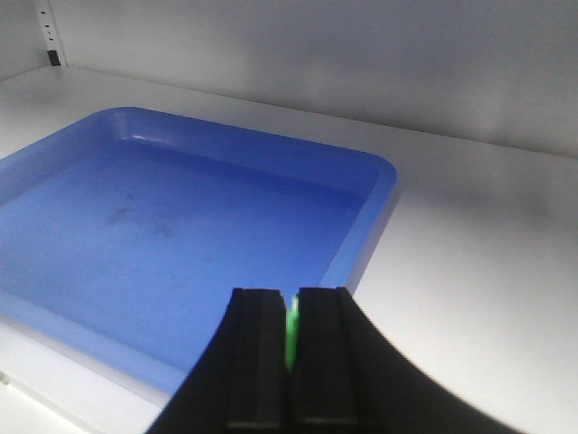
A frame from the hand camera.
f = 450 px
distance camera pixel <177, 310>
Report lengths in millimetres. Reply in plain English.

Roughly 287 millimeters from the viewpoint.

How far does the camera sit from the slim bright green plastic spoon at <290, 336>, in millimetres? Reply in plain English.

That's 95 millimeters.

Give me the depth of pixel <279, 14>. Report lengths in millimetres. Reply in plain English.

Roughly 520 millimeters from the viewpoint.

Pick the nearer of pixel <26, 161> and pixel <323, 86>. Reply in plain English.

Looks like pixel <26, 161>.

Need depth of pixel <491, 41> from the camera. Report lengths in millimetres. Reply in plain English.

435 millimeters.

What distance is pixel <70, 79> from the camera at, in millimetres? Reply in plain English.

Somewhere near 669 millimeters.

